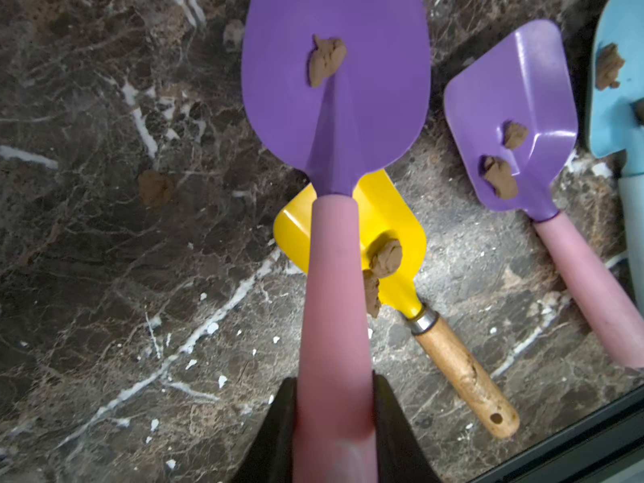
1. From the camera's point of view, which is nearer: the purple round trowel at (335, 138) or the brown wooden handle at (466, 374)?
The purple round trowel
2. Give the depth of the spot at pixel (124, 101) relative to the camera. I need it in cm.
15.3 cm
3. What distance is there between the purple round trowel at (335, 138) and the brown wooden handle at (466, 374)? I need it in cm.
15.1 cm
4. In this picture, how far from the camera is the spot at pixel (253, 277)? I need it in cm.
17.4 cm
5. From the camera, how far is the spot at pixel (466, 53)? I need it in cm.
15.6 cm
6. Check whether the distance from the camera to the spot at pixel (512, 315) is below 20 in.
Yes
